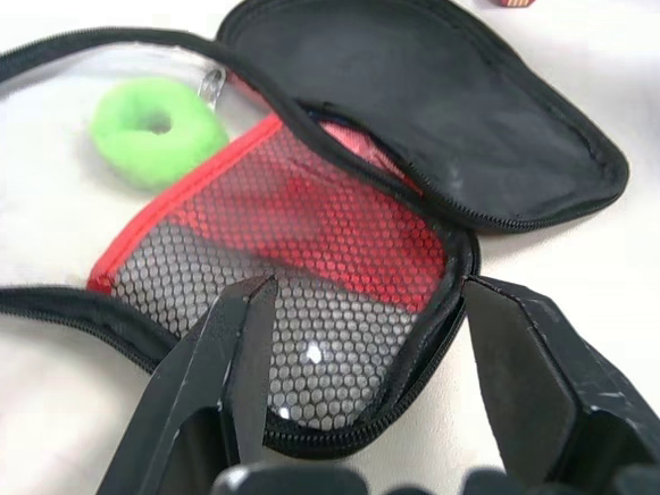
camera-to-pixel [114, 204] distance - 0.170 m.
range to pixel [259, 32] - 0.233 m.
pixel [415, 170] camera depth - 0.163 m.
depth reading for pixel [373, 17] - 0.254 m.
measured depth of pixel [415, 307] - 0.144 m.
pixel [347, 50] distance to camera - 0.234 m.
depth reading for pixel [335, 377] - 0.123 m.
